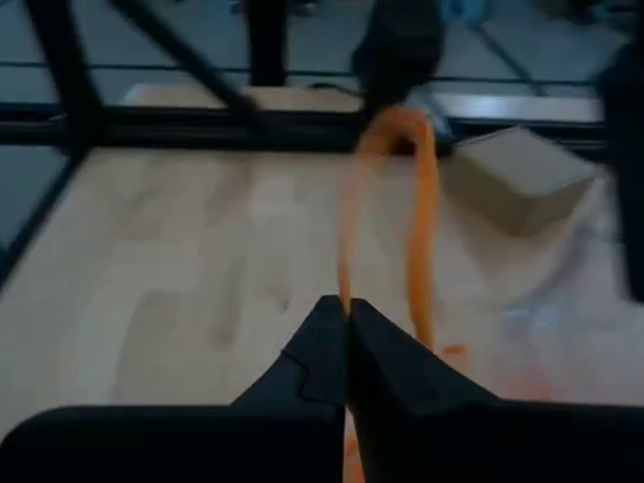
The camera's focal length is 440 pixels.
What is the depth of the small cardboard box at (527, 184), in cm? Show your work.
Real span ≈ 13.2 cm
Edges: (465, 142), (569, 213)
Apparent span = √((569 − 465)² + (213 − 142)²) = 126 px
Distance from the camera = focal length × real span / apparent span = 440 × 13.2 / 126 = 46.1 cm
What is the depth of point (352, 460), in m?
0.276
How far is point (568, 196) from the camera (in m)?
0.441
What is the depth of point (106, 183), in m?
0.485
